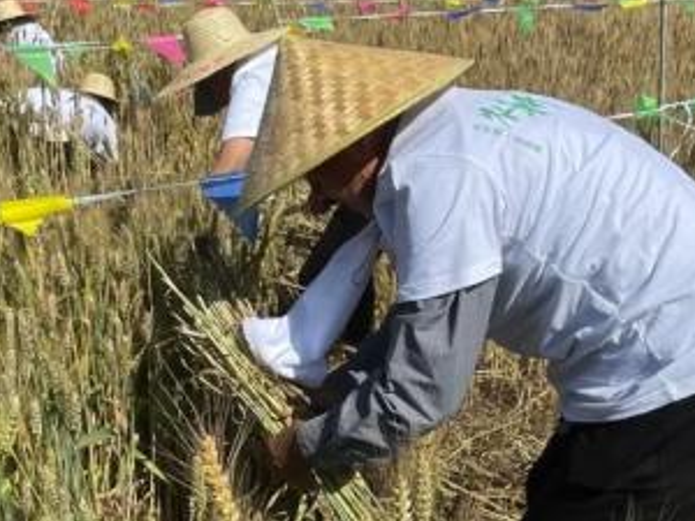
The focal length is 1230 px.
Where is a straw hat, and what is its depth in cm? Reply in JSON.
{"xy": [334, 105], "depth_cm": 169.4}
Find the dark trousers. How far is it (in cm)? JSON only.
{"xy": [628, 499], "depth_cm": 186.4}
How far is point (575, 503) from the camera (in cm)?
192.1
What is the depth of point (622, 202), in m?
1.75
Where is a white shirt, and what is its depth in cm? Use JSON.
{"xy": [575, 251], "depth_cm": 174.5}
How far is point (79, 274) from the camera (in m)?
2.49
